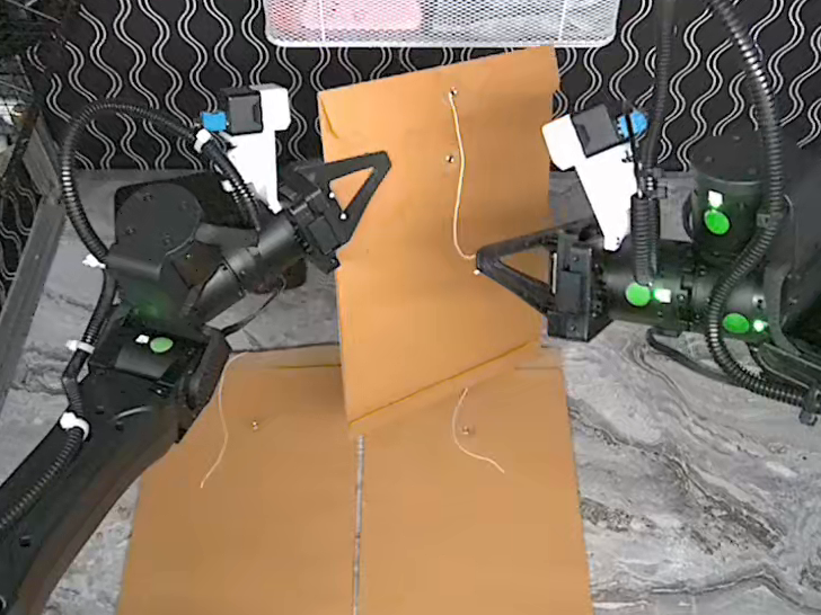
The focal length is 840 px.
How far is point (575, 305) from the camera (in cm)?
51.6
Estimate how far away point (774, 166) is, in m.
0.410
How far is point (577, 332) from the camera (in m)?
0.521
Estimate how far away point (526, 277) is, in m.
0.593
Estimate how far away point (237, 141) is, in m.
0.613
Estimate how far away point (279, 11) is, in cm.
90.6
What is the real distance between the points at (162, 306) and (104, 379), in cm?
6.1
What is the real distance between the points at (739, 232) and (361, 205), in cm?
31.6
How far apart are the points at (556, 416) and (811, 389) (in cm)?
55.2
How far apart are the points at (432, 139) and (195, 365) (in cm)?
27.4
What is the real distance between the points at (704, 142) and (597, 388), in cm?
43.8
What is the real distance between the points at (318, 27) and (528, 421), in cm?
50.5
